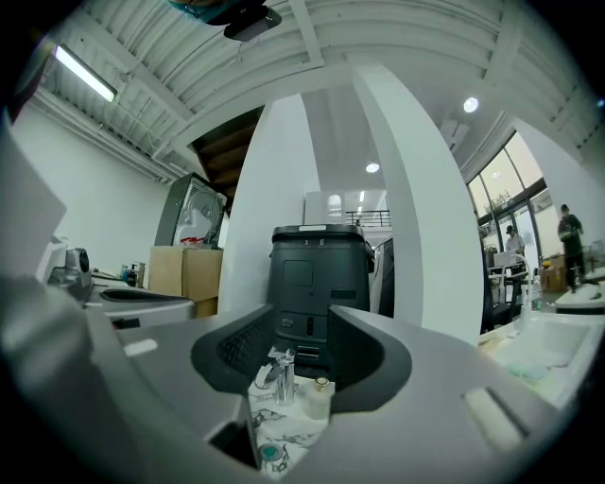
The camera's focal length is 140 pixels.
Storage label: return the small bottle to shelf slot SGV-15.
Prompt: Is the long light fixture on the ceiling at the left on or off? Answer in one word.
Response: On

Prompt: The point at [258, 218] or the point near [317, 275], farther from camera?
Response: the point at [258, 218]

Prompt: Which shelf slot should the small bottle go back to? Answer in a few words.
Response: Slot SGV-15

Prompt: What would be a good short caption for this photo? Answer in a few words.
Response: Gripper's view of a busy workshop

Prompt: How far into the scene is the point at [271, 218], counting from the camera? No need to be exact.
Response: 1100 mm

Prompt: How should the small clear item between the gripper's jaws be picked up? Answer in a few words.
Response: Gently, with a light grip

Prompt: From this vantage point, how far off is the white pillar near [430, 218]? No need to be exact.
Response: 301 mm

